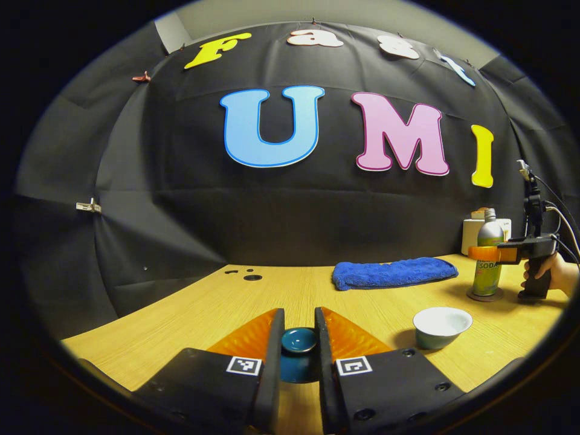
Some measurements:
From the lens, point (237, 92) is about 19.9 inches away.
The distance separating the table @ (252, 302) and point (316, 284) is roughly 7.2 inches.
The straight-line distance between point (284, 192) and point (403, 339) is 19.7 inches.
